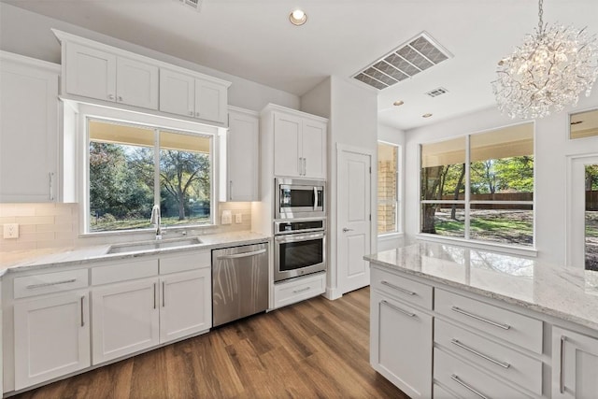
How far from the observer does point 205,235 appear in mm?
2885

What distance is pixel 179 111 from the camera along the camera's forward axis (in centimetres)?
240

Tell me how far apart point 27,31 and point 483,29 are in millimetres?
4298

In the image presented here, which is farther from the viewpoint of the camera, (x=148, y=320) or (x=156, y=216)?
(x=156, y=216)

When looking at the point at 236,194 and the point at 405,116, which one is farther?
the point at 405,116

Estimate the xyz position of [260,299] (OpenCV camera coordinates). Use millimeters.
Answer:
(-453, 1169, 2680)

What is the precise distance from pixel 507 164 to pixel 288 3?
14.8 feet

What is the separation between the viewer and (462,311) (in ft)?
4.09

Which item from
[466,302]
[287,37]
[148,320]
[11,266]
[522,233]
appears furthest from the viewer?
[522,233]

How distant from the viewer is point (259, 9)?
6.77ft

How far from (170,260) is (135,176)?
1163 millimetres

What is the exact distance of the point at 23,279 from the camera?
1.61 metres

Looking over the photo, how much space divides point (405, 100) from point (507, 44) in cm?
150

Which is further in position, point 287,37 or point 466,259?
point 287,37

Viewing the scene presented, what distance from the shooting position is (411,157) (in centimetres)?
541

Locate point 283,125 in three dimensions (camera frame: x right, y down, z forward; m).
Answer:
(-0.20, -0.95, 2.94)

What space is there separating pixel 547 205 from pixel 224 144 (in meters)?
4.87

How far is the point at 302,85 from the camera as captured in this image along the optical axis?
3.45 metres

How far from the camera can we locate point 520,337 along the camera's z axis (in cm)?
106

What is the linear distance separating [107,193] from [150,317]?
1.40m

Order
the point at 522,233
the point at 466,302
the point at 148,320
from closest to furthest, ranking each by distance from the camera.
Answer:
the point at 466,302 < the point at 148,320 < the point at 522,233

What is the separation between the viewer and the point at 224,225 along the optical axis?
3092 millimetres

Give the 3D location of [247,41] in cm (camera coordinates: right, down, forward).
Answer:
(-56, -172, 249)
